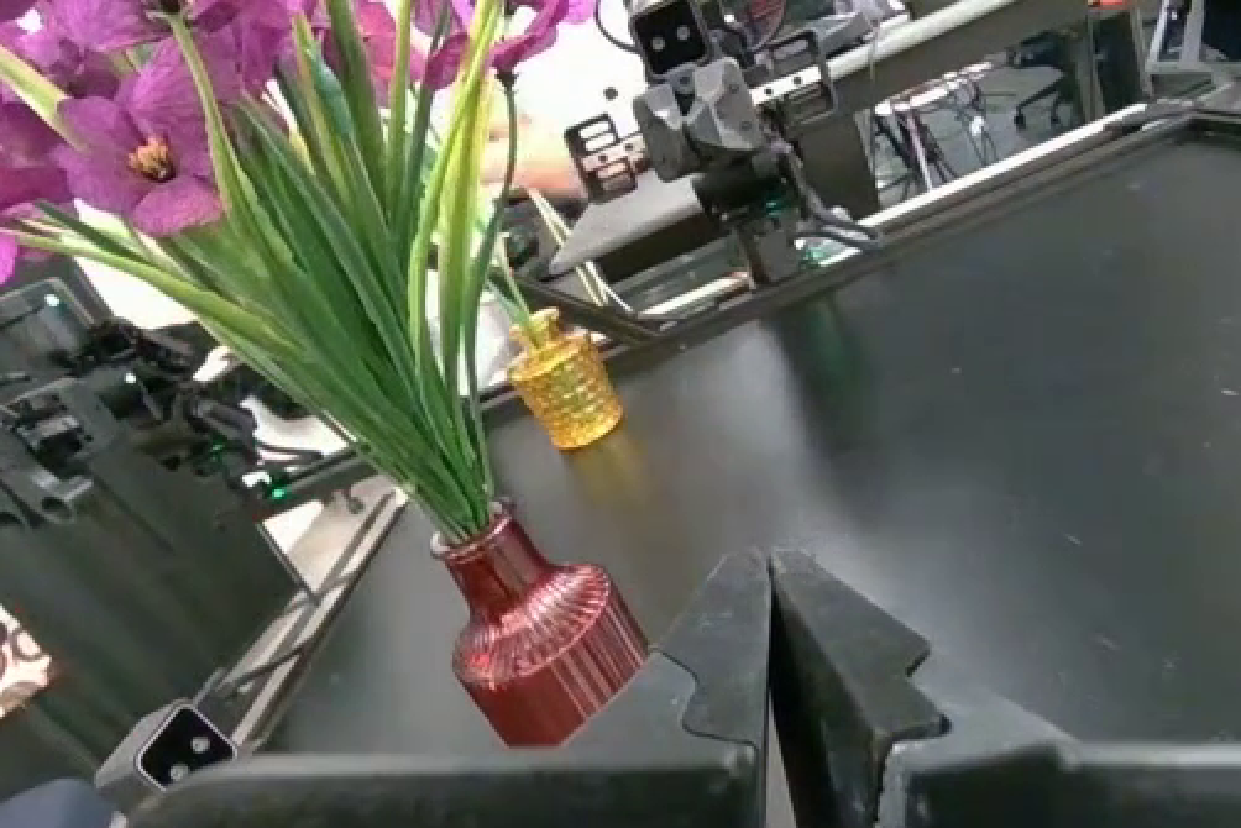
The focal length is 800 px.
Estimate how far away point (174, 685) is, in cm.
243.1
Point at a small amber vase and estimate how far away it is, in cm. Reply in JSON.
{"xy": [557, 371], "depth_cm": 62.1}
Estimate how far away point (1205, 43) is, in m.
2.83
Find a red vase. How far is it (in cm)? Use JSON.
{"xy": [552, 646], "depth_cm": 19.8}
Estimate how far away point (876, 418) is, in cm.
48.2
